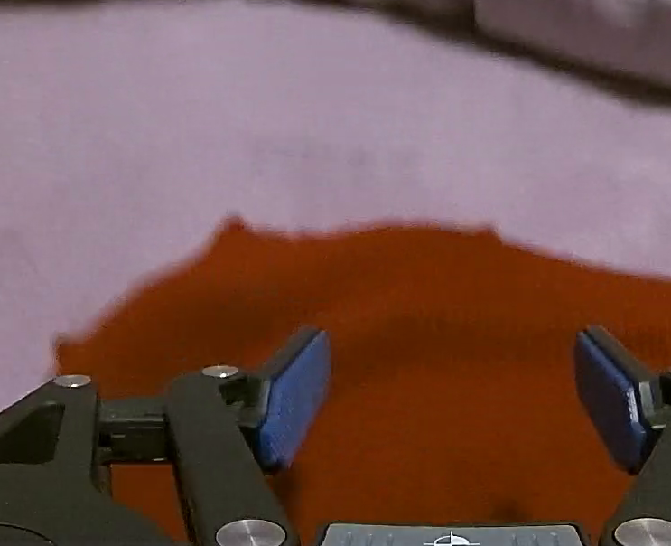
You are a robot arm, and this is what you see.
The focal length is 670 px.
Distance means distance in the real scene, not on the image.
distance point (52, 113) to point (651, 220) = 33.6 centimetres
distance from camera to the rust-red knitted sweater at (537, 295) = 26.5 centimetres
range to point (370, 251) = 27.1 centimetres
